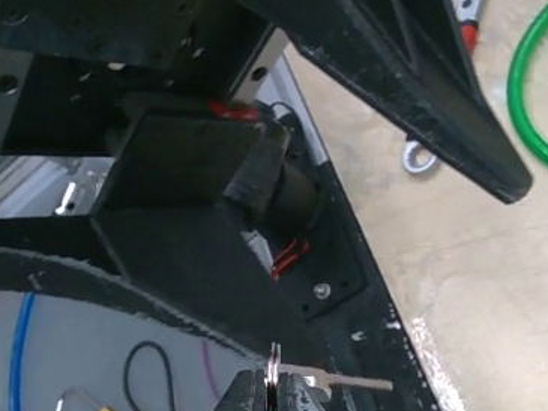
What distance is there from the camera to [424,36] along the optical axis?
0.575 ft

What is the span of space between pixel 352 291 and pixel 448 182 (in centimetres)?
11.5

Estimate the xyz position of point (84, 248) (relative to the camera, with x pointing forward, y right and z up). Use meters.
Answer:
(0.194, -0.056, -0.013)

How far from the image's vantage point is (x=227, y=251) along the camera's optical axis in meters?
0.226

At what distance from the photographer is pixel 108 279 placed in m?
0.194

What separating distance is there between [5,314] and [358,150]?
1.600 feet

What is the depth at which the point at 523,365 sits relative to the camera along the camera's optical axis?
43.0 cm

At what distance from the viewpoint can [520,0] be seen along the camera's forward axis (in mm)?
537

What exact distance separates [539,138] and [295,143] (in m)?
0.221

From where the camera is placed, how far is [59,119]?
19.3 cm

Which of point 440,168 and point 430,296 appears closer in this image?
point 430,296

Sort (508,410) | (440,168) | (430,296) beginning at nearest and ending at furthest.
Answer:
(508,410) → (430,296) → (440,168)

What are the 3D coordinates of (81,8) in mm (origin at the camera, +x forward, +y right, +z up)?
(155, -44, 45)

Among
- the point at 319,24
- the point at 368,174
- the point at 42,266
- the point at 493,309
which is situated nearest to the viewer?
the point at 319,24

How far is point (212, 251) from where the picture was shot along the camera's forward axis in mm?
222

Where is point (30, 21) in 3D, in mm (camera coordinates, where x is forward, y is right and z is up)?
(151, -54, 41)

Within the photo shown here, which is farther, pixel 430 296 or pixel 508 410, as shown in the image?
pixel 430 296

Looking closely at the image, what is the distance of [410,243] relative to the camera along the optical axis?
51.5cm

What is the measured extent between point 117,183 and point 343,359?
34.3 cm

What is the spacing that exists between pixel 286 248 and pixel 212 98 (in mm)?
368

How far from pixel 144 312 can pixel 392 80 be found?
0.344 ft

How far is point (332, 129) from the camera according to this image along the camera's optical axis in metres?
0.604
